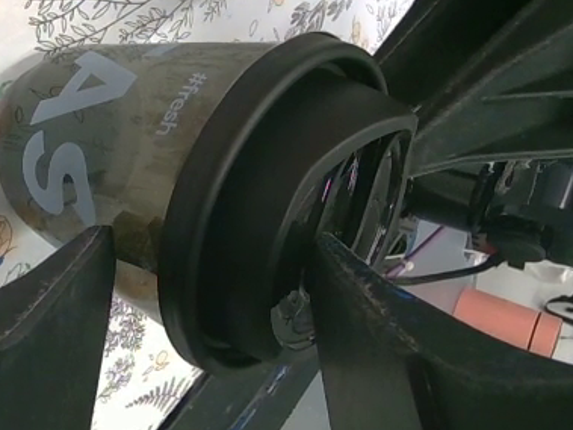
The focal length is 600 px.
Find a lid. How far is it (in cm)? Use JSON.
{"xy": [256, 211], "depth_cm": 12.1}
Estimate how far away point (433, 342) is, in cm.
7.7
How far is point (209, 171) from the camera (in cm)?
12.0
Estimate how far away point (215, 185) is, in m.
0.119
